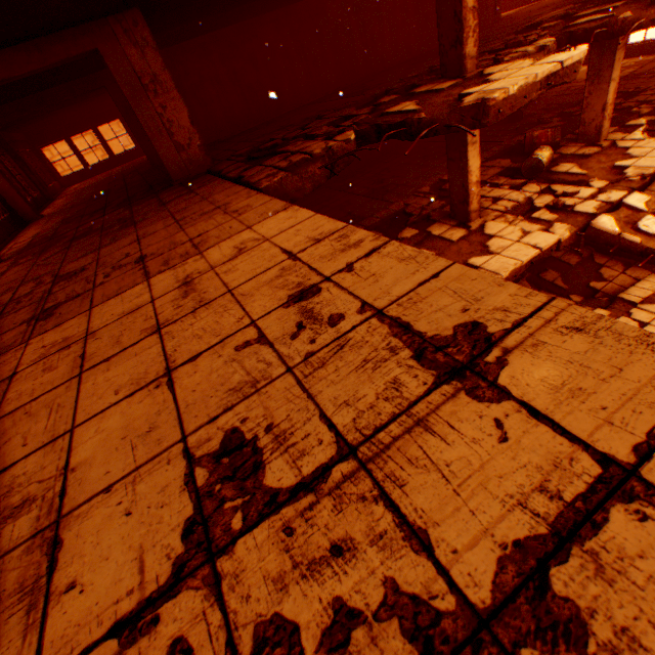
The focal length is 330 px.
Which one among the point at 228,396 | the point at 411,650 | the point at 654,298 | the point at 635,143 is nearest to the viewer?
the point at 411,650

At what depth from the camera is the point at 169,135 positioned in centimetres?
661

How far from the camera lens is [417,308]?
1.66 m

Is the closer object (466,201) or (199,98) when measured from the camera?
(466,201)

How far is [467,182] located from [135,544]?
8.38m

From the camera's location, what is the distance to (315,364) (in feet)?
5.15

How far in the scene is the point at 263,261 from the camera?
2.66m

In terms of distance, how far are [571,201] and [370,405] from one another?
858 cm

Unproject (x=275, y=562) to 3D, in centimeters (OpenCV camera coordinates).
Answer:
(-15, 70, 98)

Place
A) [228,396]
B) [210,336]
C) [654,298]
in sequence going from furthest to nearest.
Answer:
[654,298], [210,336], [228,396]

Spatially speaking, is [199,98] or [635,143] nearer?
[635,143]

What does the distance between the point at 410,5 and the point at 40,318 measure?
16487 millimetres

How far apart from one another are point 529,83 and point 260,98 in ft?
32.0

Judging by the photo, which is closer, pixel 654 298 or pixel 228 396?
pixel 228 396

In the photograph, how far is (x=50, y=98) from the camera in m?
8.99

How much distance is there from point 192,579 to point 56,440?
1.25 m

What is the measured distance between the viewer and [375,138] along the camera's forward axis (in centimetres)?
570

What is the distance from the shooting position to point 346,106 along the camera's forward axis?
781 centimetres

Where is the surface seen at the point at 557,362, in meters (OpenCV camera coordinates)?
(0.84, 0.13, 1.20)

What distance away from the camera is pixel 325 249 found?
2.49 meters

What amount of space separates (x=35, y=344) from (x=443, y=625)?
3478mm

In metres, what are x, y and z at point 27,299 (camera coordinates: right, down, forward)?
(-3.59, -0.34, 3.91)

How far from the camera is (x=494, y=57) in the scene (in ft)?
21.8
